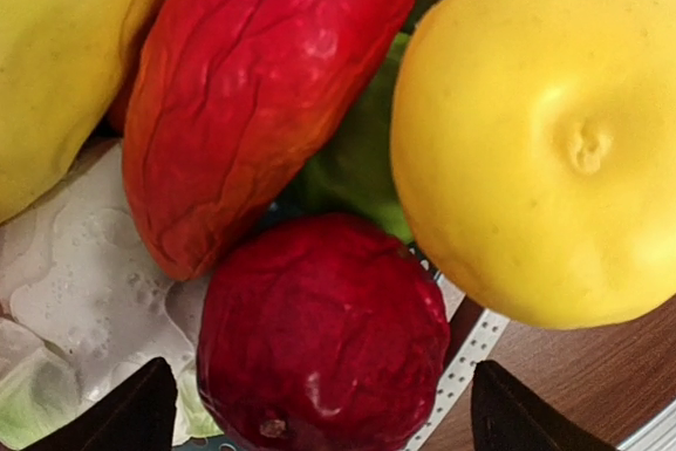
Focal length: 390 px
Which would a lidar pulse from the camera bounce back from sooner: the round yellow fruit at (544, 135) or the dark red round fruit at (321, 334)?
the round yellow fruit
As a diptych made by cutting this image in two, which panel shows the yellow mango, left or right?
left
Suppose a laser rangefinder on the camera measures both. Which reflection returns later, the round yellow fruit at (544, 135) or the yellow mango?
the yellow mango
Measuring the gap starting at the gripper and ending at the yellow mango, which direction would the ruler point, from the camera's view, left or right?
left
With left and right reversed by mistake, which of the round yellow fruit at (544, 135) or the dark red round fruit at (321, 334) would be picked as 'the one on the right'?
the dark red round fruit
